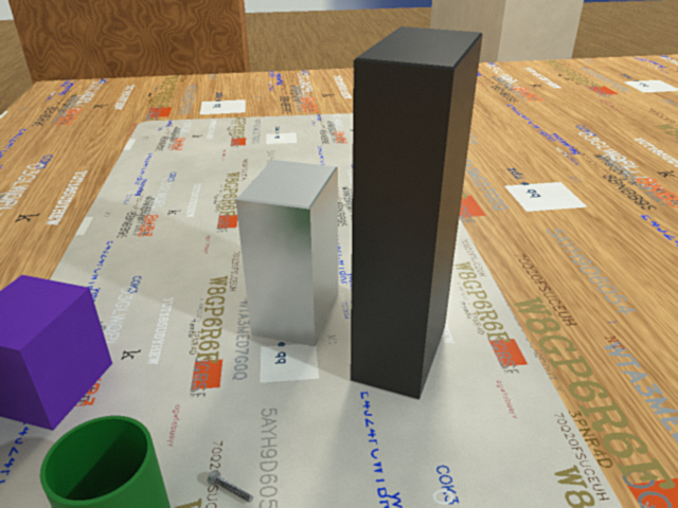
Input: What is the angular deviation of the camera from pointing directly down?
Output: 57°.
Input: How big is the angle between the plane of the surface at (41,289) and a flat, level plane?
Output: 0°.
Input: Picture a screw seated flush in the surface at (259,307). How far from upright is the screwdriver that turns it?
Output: 90°.
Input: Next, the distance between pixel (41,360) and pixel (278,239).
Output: 0.11 m.
